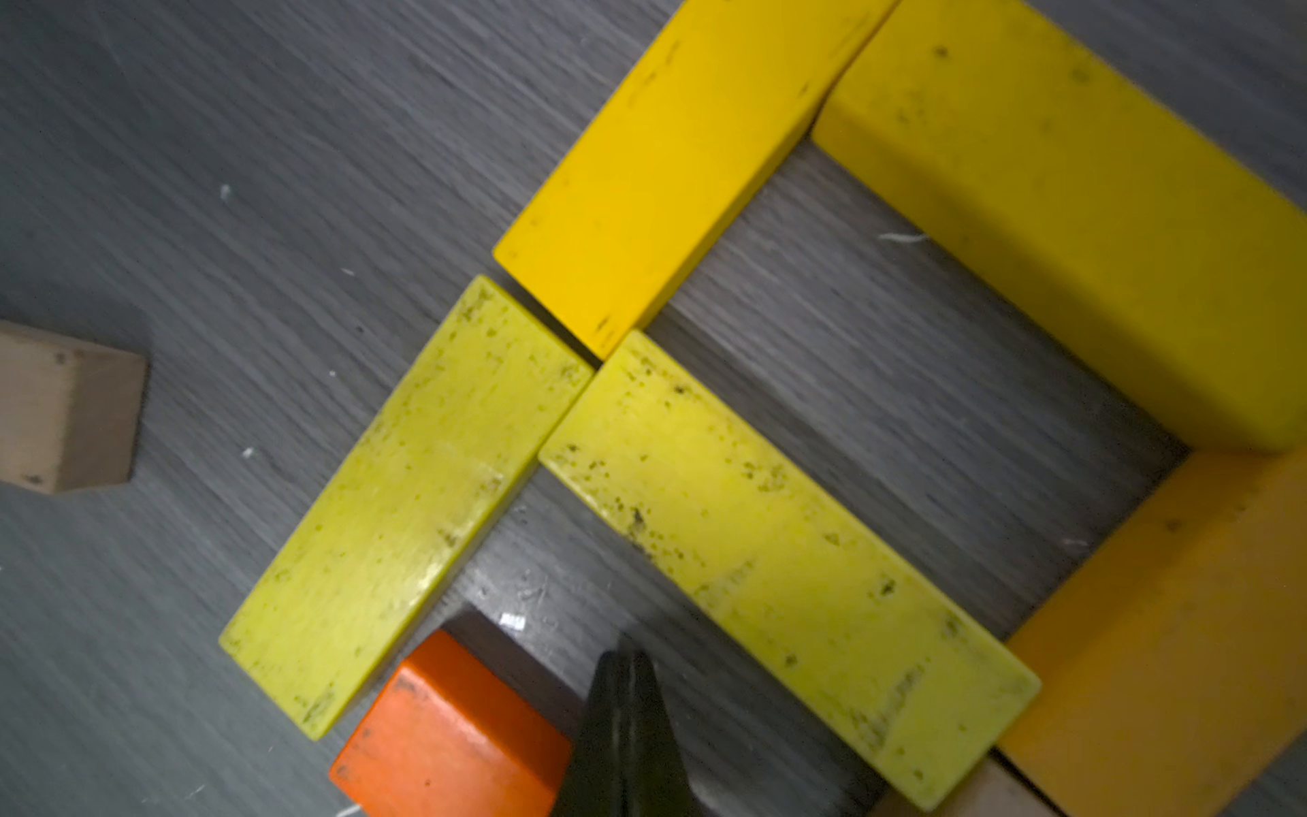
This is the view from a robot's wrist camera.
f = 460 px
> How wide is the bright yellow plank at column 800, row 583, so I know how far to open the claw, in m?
0.028 m.
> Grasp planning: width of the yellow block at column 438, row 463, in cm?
3.0 cm.
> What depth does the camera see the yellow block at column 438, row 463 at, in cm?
8.8 cm.
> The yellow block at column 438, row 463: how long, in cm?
8.8 cm.
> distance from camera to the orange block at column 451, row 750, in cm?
8.6 cm.
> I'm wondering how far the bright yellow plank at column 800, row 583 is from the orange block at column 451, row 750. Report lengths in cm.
7.1 cm.
